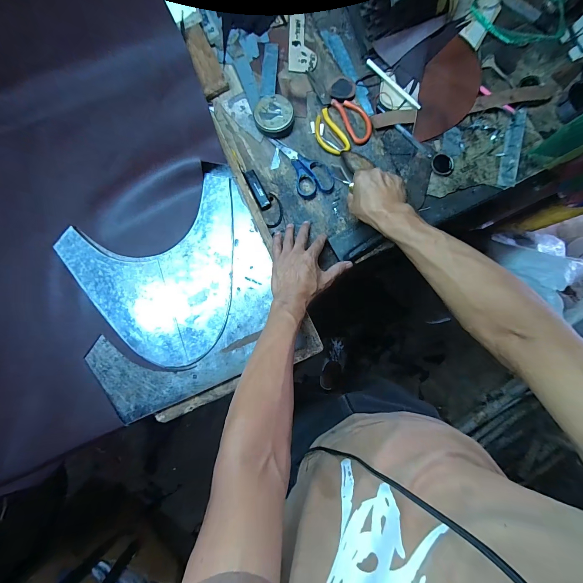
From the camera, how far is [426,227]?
38.1 cm

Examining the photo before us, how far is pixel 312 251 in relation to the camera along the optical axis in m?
0.46

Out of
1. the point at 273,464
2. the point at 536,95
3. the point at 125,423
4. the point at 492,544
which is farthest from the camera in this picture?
the point at 536,95

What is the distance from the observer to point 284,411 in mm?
303

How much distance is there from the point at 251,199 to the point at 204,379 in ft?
1.09

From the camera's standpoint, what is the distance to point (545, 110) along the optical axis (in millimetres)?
547

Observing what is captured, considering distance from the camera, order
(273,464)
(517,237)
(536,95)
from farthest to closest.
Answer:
(517,237) → (536,95) → (273,464)

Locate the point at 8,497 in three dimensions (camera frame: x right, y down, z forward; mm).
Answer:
(-1087, 790, 1067)

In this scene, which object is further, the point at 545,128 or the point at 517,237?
the point at 517,237

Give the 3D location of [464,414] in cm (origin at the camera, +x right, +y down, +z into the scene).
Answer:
(81.9, 58.2, 131.5)

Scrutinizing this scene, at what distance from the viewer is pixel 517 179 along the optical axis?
0.53 m

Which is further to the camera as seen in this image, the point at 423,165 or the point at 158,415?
the point at 423,165

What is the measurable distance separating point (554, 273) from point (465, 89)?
49.5 cm

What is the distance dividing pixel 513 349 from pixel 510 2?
71.8cm

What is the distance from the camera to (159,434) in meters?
1.36

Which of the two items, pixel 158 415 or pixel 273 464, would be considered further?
pixel 158 415

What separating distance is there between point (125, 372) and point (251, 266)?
0.29 meters

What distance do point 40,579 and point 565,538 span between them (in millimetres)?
1618

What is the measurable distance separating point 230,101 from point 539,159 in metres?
0.60

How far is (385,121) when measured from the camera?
1.798 feet

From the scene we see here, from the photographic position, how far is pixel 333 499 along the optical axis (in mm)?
301

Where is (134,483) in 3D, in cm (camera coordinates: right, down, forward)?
(-71.2, 87.1, 126.2)

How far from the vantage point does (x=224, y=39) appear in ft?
1.85
